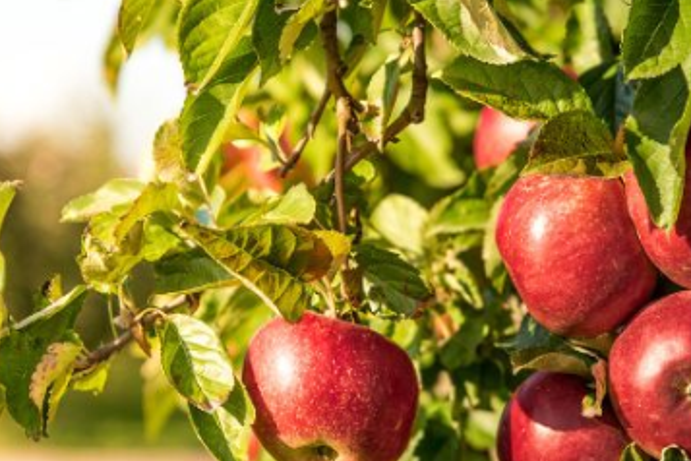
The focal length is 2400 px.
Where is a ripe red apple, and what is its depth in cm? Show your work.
Location: (330, 398)
Edge pixels: (254, 336), (401, 456)
Apparent size = √((401 - 254)² + (456 - 336)²) = 190 px
Actual size ≈ 8.6 cm
Distance from the camera = focal length × actual size / apparent size = 2400 × 8.6 / 190 = 108.6 cm
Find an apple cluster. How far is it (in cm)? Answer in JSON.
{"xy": [653, 382], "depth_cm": 102.7}
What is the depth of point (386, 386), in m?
1.087
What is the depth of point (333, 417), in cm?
107.4
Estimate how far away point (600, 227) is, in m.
1.048
